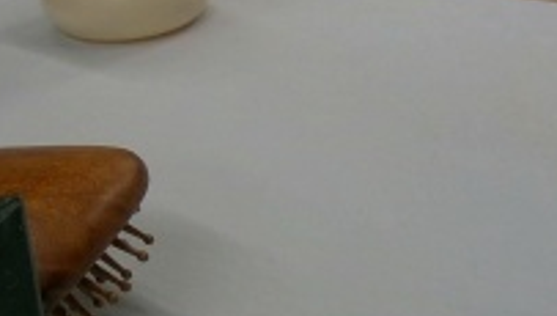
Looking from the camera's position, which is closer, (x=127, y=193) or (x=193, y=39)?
(x=127, y=193)

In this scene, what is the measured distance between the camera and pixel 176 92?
1.001ft

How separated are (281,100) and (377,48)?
0.266 feet

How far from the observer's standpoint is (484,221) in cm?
20.6

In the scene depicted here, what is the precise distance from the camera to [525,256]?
0.622 feet

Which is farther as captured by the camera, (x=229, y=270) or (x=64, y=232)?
(x=229, y=270)

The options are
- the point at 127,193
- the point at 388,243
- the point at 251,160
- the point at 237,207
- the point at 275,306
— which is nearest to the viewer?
the point at 127,193

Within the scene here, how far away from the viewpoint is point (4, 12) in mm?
422

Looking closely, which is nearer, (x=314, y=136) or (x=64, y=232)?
(x=64, y=232)

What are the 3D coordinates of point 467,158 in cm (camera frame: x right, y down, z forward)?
(7.7, 0.0, 24.1)

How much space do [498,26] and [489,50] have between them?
1.59 inches

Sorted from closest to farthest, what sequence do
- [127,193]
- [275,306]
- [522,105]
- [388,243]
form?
[127,193], [275,306], [388,243], [522,105]

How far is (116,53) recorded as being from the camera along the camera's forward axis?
0.350 meters

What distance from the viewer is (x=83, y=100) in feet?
0.988

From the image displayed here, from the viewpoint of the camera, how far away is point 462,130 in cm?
26.1

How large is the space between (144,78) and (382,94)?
12.5cm

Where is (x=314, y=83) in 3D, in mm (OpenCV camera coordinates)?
(18, -37, 307)

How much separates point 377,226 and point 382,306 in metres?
0.039

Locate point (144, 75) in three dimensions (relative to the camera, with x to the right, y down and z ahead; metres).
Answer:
(-0.071, -0.043, 0.324)

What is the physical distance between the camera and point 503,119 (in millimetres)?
267

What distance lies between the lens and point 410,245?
0.646 feet

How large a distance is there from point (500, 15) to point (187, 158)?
235mm

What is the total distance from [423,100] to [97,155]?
17.2 centimetres
